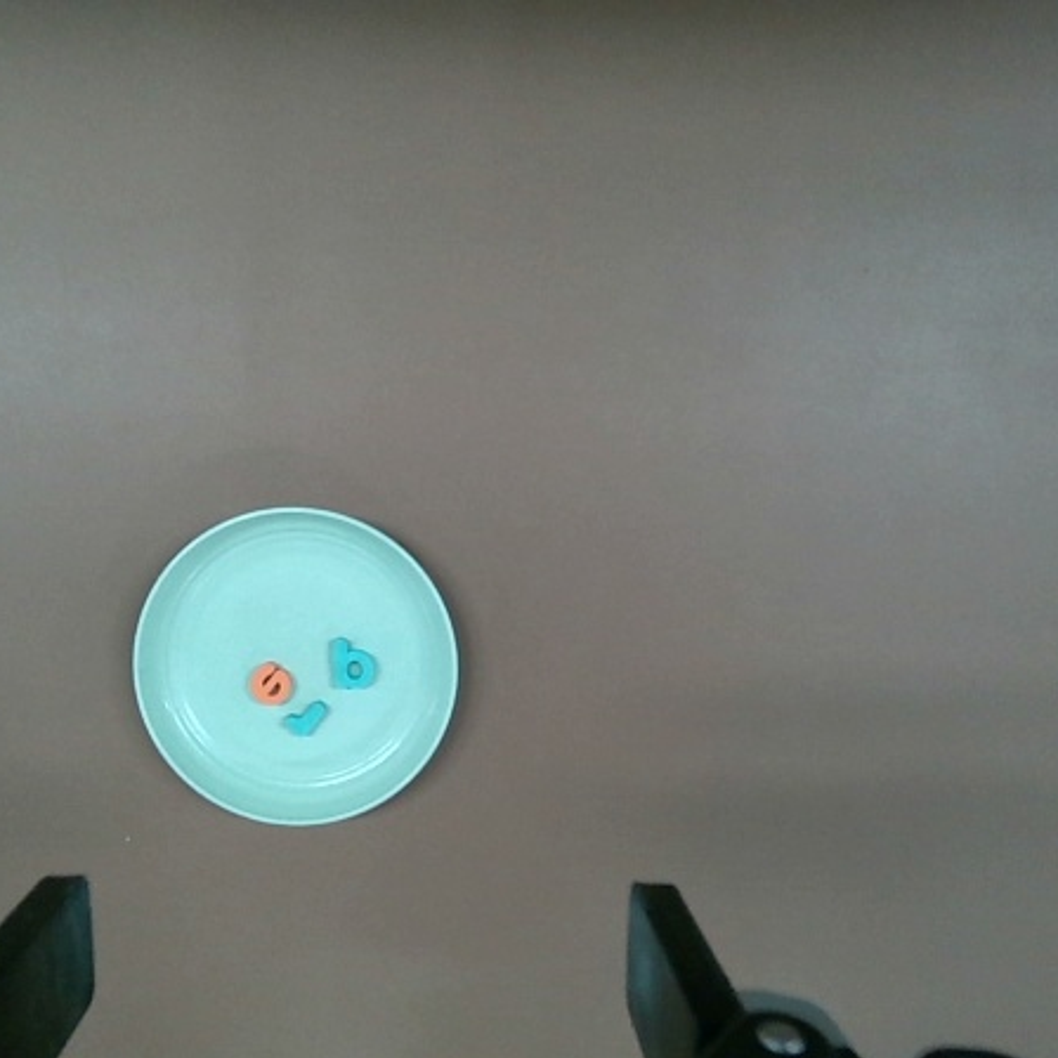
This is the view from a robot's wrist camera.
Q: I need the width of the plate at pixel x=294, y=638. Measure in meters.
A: ~0.200 m
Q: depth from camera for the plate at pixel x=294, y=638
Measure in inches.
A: ~22.8 in
